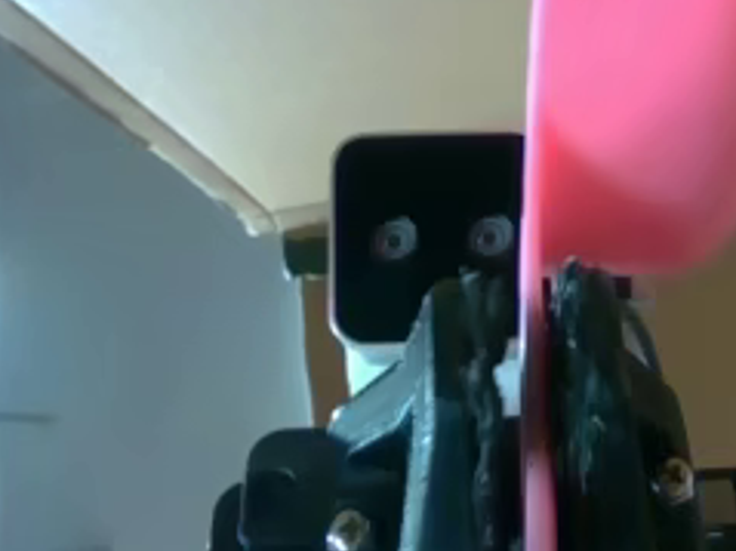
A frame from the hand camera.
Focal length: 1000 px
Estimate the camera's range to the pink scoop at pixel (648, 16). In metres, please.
0.11 m
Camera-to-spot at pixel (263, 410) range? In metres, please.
2.50 m
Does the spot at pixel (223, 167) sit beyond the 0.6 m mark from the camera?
yes
